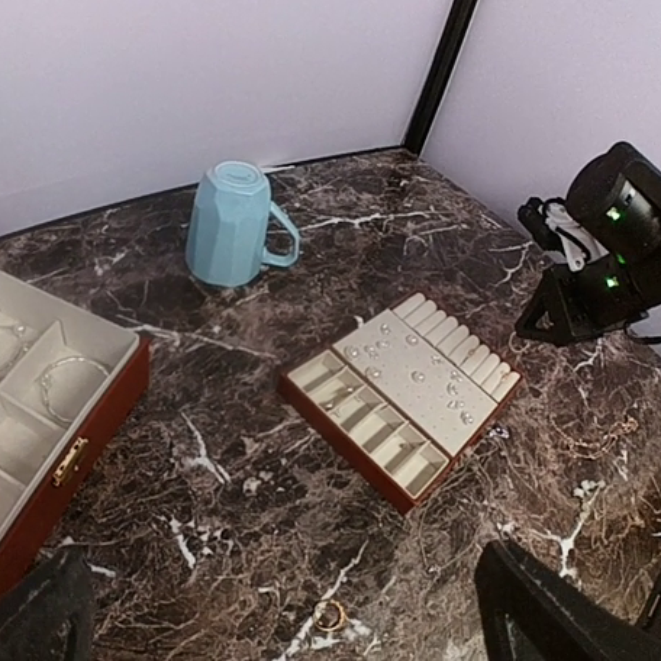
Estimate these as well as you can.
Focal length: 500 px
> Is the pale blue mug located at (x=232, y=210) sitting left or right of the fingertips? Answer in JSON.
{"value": "left"}
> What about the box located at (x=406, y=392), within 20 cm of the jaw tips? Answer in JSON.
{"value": false}
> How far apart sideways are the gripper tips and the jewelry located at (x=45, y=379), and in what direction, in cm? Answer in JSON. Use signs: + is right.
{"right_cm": -19.6}
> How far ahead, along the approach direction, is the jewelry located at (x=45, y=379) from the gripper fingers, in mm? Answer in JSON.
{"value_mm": 265}
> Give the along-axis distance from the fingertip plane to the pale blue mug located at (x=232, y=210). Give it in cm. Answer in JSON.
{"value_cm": 39.1}
